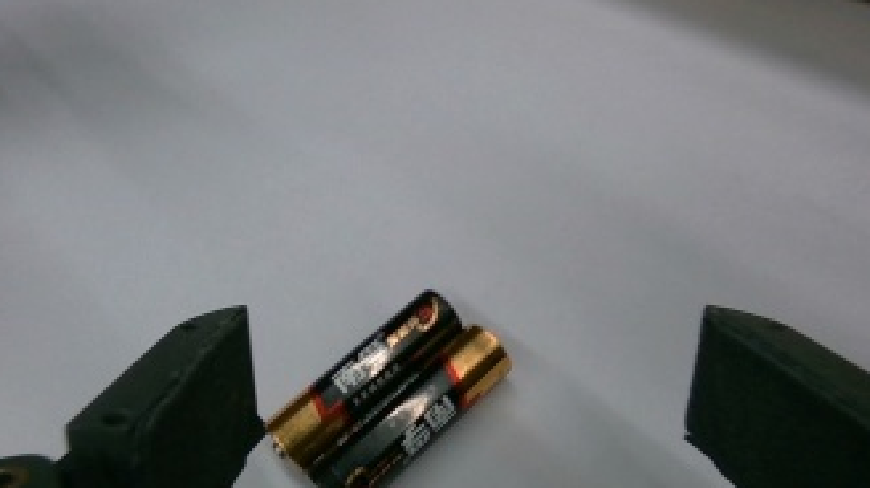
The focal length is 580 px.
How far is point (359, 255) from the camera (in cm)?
15.9
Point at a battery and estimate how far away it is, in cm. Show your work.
Position in the image: (340, 399)
Endpoints: (278, 453), (448, 305)
Apparent size = √((448 − 278)² + (453 − 305)²) = 225 px
Real size ≈ 4.9 cm
Depth = focal length × real size / apparent size = 580 × 4.9 / 225 = 12.6 cm
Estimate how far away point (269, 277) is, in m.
0.159
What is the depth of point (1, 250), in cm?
17.7
